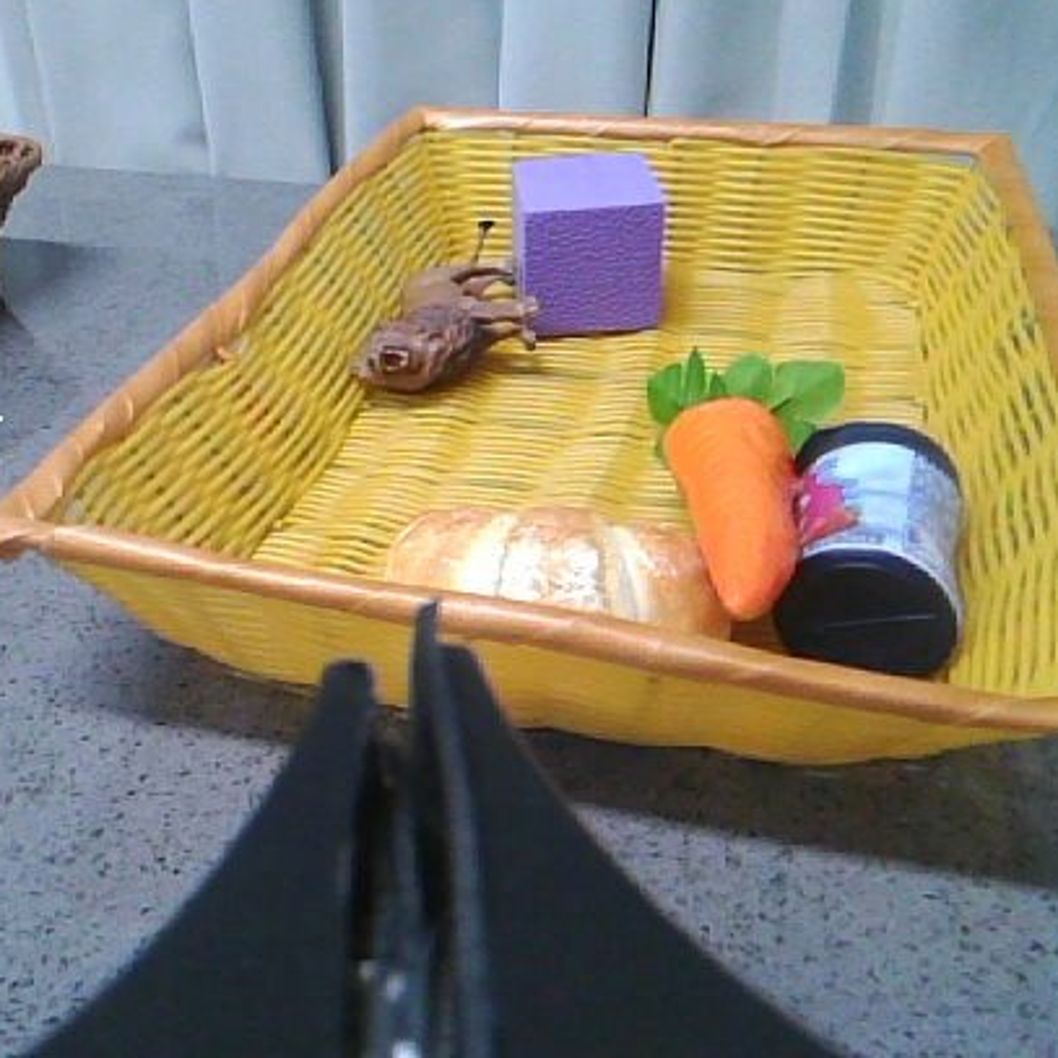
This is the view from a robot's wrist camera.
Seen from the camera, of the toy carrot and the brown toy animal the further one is the brown toy animal.
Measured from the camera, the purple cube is 21 inches away.
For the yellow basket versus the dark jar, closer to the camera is the dark jar.
